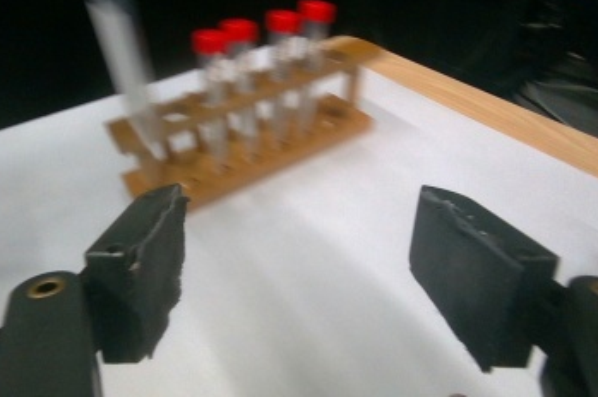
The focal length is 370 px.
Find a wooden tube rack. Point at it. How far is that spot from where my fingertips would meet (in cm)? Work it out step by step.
Where the fingertips would meet: pixel (290, 212), depth ≈ 11.2 cm
Wooden tube rack: pixel (191, 170), depth ≈ 32.7 cm
Forward = object depth − fingertip depth = 32.7 − 11.2 = 21.5 cm
Right of the fingertips ≈ -7.1 cm
Down from the fingertips ≈ -2.5 cm
Straight-line distance = √(forward² + right² + down²) = √(21.5² + (-7.1)² + (-2.5)²) = 22.8 cm
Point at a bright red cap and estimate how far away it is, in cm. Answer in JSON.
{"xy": [208, 38], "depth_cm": 24.6}
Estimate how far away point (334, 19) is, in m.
1.486
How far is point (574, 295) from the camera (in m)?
0.061
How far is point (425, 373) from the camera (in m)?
0.209
